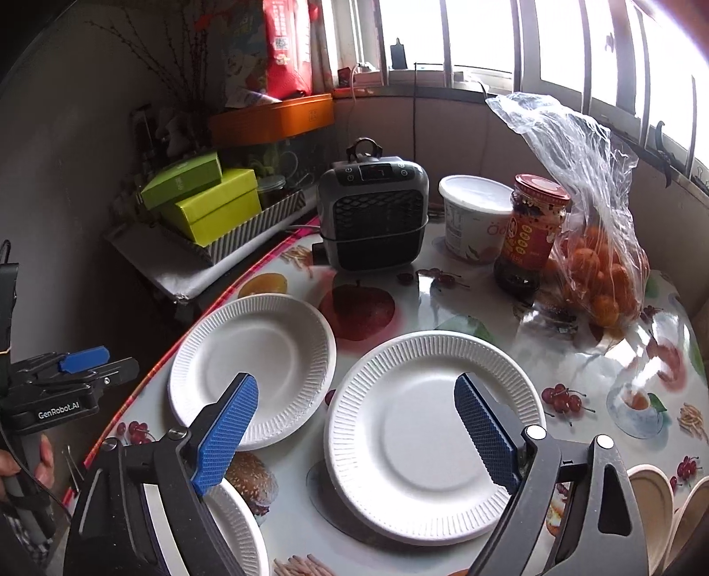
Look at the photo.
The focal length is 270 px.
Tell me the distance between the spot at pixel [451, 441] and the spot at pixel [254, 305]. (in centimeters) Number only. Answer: 24.2
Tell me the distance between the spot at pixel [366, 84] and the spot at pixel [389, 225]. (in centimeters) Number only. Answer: 45.5
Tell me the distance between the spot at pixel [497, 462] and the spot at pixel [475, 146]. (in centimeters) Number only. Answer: 55.4
